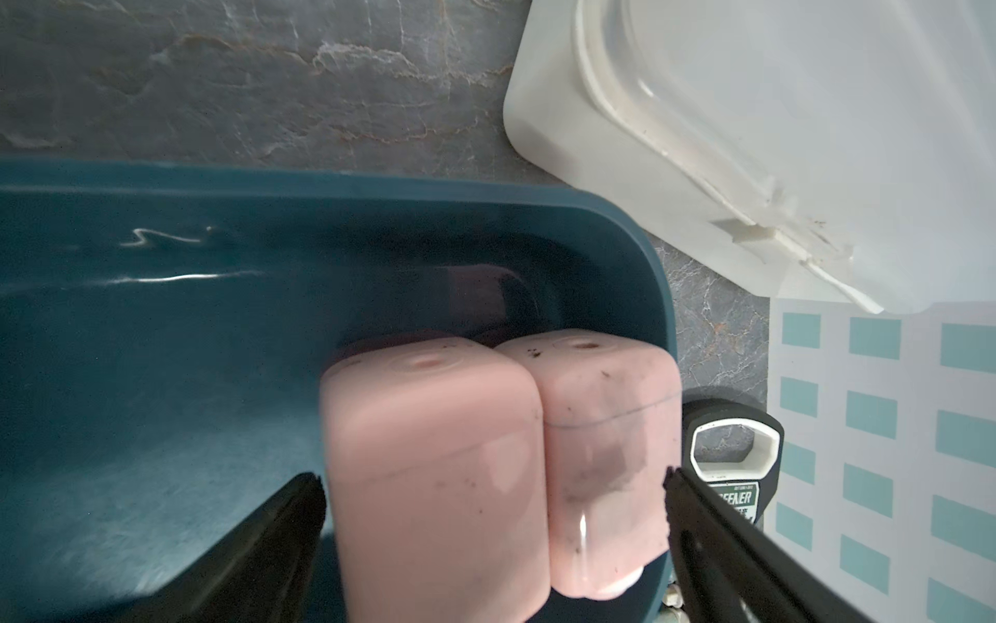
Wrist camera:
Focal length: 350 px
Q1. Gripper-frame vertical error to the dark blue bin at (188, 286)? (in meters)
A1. up by 0.040

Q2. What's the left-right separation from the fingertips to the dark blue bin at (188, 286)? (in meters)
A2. left by 0.103

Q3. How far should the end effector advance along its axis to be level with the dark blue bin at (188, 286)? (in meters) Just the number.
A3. 0.043

